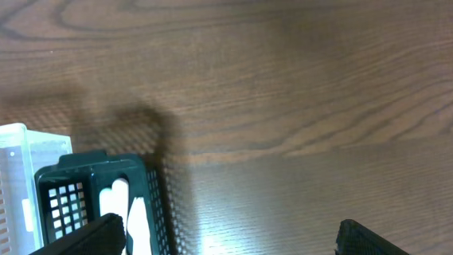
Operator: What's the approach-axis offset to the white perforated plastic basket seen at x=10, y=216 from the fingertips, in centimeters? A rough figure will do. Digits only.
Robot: 21
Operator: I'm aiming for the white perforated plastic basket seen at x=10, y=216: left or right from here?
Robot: left
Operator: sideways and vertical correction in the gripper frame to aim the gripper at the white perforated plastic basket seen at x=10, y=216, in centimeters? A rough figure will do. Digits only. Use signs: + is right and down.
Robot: -31, 18
